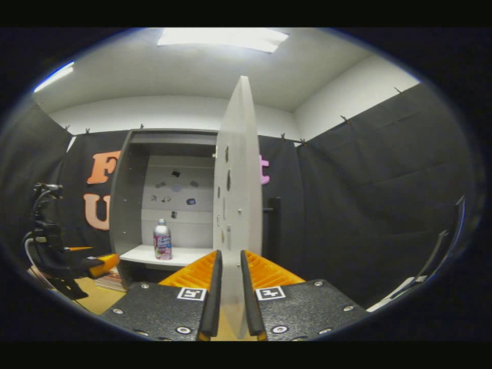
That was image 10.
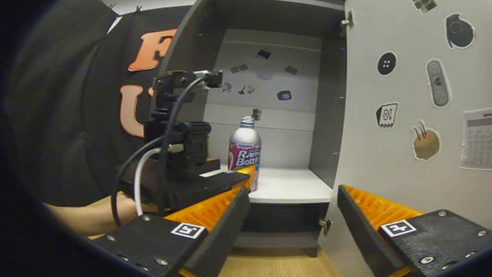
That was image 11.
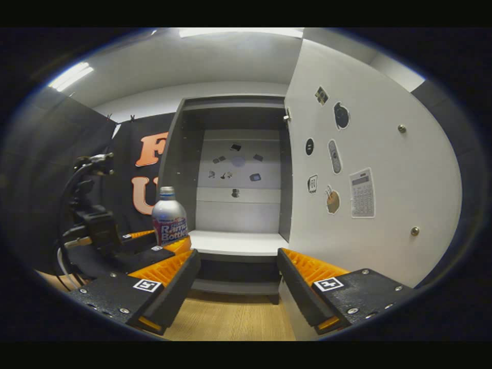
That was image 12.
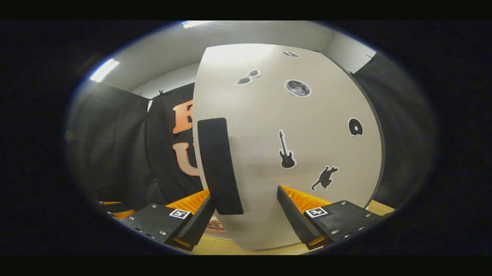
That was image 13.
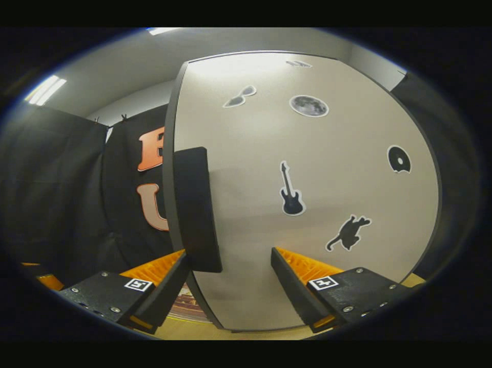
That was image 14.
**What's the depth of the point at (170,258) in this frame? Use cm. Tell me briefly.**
Close to 11.3 cm.

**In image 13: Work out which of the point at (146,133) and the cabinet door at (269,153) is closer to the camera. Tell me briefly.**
The cabinet door at (269,153), it seems.

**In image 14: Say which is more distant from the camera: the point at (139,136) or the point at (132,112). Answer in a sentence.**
The point at (132,112) sits farther back.

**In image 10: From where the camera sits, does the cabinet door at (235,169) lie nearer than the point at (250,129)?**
No

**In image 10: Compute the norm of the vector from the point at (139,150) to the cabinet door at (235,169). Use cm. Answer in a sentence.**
It comes to 71.4 cm.

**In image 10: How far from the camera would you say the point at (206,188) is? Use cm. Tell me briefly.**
93.5 cm from the camera.

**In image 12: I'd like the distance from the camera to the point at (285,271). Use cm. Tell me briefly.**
Looks like 11.2 cm.

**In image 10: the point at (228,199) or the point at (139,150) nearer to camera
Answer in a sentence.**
I'd say the point at (228,199).

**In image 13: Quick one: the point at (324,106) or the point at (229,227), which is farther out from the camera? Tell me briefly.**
The point at (324,106), by depth.

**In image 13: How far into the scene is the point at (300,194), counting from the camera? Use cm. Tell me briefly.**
About 10.8 cm.

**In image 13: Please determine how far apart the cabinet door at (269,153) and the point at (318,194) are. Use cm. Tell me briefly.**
Roughly 11.2 cm in a straight line.

